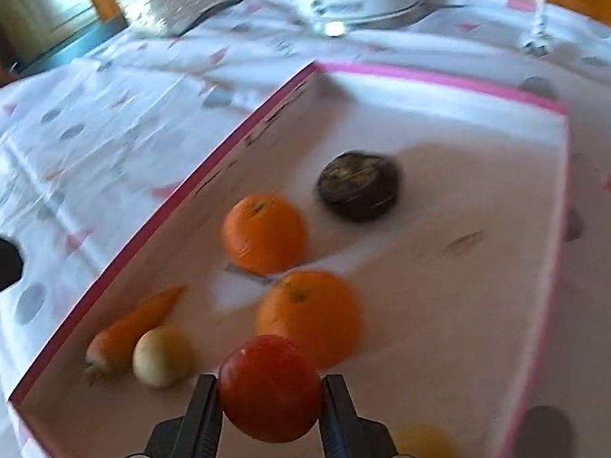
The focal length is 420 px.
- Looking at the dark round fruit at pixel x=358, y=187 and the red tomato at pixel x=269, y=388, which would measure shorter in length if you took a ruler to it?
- The red tomato
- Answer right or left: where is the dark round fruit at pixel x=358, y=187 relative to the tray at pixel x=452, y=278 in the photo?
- Left
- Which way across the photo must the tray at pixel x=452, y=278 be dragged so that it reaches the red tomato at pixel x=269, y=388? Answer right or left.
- Left
